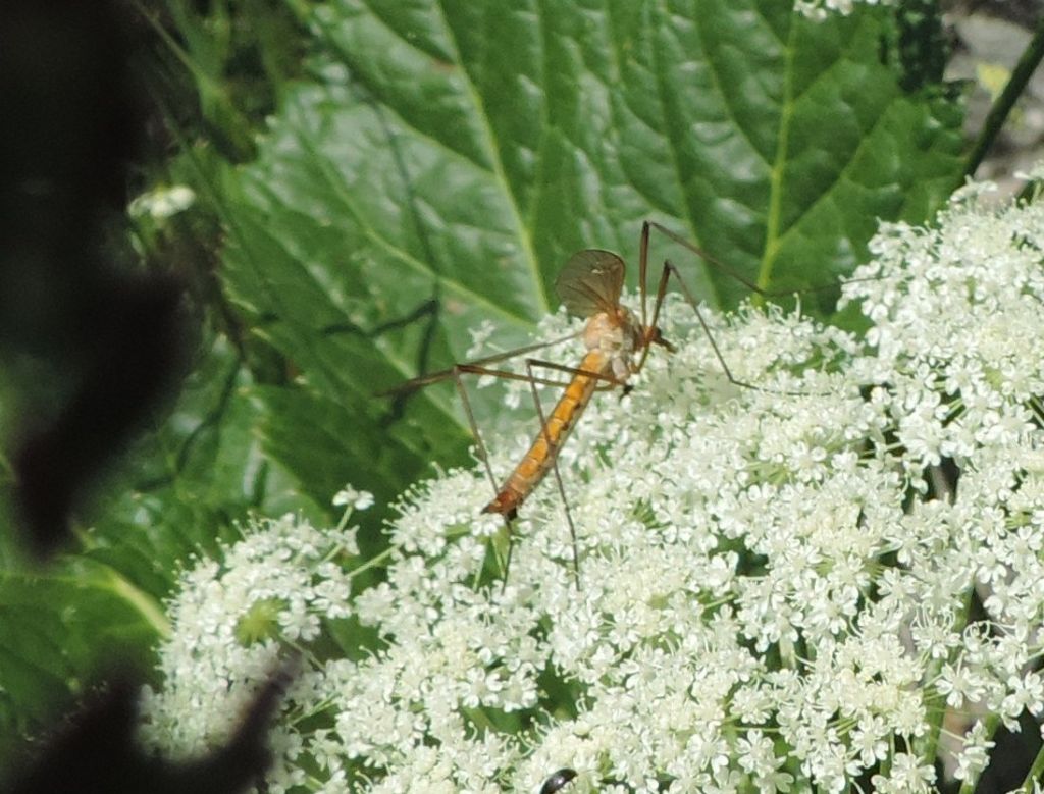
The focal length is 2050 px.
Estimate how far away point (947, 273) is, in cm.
16.4
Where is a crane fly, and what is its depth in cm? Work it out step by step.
Position in the image: (595, 367)
Edges: (482, 512), (683, 239)
Apparent size = sqrt((683 - 482)^2 + (512 - 239)^2) = 339 px
Real size ≈ 2.9 cm
Depth = focal length * real size / apparent size = 2050 * 2.9 / 339 = 17.5 cm
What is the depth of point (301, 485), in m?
0.183
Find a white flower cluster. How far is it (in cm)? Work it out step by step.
Position in the image: (246, 632)
Edges: (162, 749), (318, 530)
Apparent size = sqrt((318 - 162)^2 + (749 - 530)^2) = 269 px
Real size ≈ 2.1 cm
Depth = focal length * real size / apparent size = 2050 * 2.1 / 269 = 16.0 cm
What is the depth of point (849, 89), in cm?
18.9
